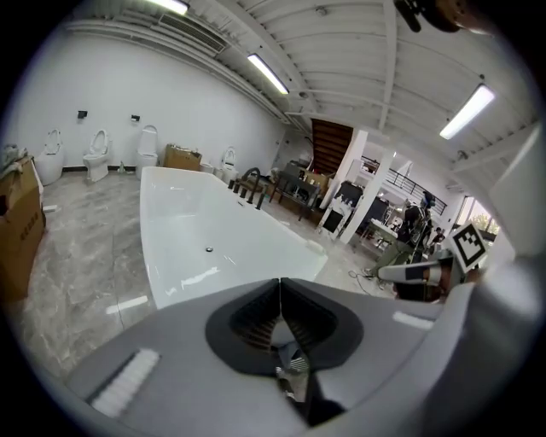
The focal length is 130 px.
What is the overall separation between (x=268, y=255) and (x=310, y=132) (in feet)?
15.698

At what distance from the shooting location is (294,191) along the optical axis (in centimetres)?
318.5

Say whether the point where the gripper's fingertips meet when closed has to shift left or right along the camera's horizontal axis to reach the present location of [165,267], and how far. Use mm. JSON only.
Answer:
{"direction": "left", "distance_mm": 713}

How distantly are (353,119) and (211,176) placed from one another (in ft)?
10.356

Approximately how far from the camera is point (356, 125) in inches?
88.34

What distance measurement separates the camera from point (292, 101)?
8.774 feet

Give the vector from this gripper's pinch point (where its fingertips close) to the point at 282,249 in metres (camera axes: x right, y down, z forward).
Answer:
(0.040, 0.142, 0.658)

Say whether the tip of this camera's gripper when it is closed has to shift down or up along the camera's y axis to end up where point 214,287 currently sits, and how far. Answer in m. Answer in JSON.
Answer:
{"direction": "down", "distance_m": 0.394}

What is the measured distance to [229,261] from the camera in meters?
0.944

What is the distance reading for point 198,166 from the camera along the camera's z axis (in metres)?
2.136

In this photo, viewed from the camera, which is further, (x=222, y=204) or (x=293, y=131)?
(x=293, y=131)

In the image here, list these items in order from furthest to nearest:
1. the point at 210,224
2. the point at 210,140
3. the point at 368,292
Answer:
the point at 210,140
the point at 368,292
the point at 210,224

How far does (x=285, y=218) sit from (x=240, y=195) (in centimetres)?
162.0

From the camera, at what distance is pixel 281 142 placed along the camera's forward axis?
14.528 feet

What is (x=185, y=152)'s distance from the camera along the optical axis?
6.134 ft

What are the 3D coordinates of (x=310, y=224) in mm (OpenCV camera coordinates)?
(802, 150, 2879)

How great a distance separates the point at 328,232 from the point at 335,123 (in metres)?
2.841

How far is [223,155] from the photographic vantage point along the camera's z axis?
3.141 meters

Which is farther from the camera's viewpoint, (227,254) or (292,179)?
(292,179)

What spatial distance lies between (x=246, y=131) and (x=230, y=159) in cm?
96.1

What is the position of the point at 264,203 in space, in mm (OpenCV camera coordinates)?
(-231, -322, 2950)

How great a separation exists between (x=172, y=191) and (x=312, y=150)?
475.7cm

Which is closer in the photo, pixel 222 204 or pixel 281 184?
pixel 222 204

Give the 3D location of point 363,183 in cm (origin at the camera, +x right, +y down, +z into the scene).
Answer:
(501.3, -196.3, 639.3)

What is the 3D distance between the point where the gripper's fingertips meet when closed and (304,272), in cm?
64.6

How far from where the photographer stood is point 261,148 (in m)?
3.969

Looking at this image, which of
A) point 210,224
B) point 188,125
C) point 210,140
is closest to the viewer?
point 210,224
